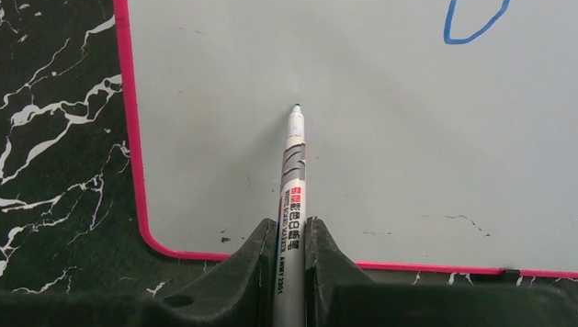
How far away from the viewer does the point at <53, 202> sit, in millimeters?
The point at <53, 202> sits about 286 mm away.

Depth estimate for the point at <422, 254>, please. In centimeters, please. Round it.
About 28 cm.

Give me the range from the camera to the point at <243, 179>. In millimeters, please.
The depth is 235 mm.

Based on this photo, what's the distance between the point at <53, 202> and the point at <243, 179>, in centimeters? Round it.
Just about 15 cm.

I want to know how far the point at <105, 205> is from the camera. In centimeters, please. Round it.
Somewhere near 29 cm.

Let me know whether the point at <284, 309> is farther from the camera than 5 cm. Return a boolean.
True

